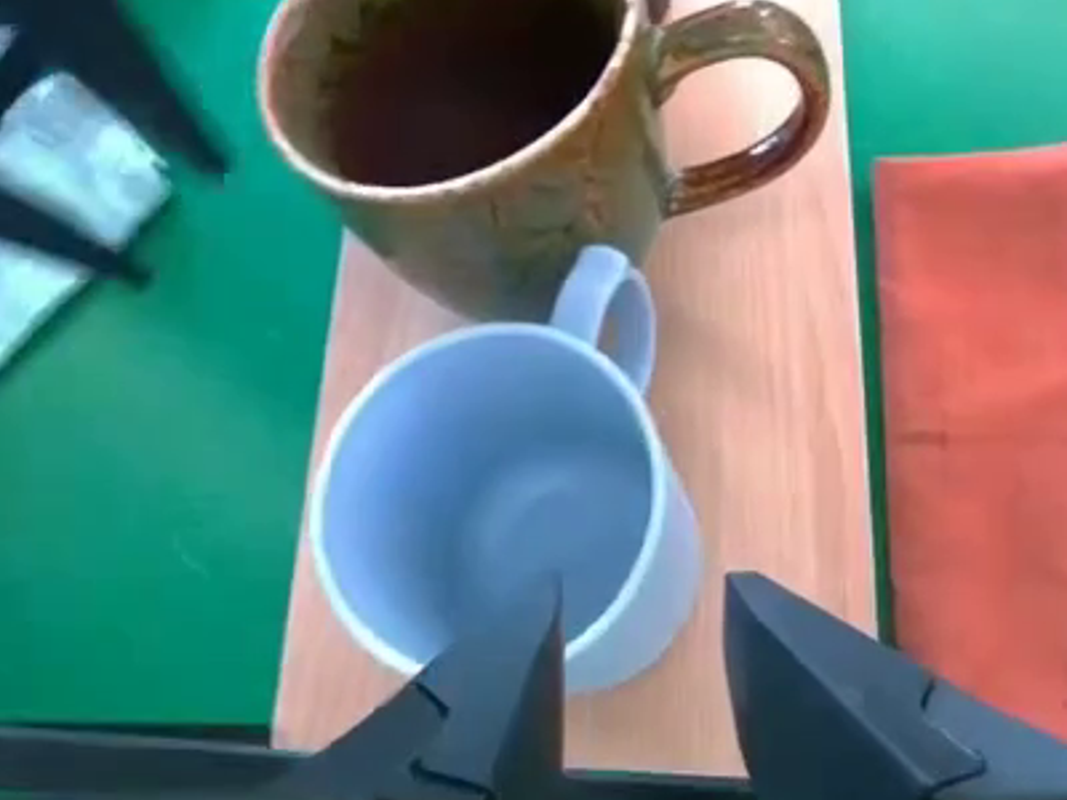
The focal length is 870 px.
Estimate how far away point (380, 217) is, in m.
0.212
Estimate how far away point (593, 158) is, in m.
0.212
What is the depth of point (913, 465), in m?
0.299
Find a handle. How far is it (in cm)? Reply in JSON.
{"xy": [606, 297], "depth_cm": 22.3}
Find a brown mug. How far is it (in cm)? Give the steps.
Position in the image: (465, 97)
Edges: (281, 150), (806, 150)
Span in pixels = 806 - 281 = 525 px
Physical span ≈ 14.8 cm
Distance from the camera = focal length * physical span / span in pixels = 870 * 14.8 / 525 = 24.5 cm
